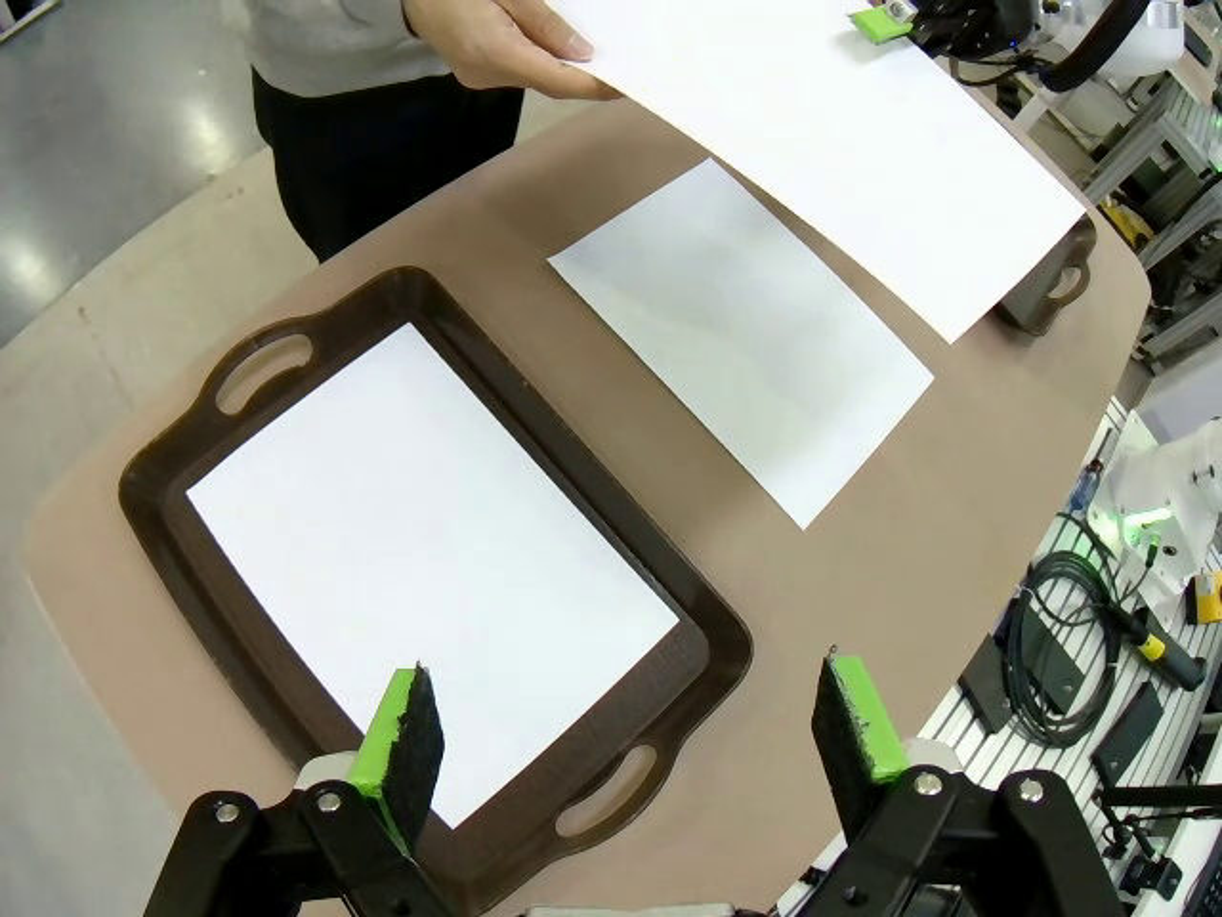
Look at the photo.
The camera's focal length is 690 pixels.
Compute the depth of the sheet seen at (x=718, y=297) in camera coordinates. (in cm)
I'd say 56.5 cm.

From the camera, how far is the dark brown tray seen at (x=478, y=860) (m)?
The dark brown tray seen at (x=478, y=860) sits about 0.400 m away.

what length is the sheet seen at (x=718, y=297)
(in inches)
11.6 in.

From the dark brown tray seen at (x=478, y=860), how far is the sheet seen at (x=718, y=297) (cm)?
Estimated: 47.0 cm.

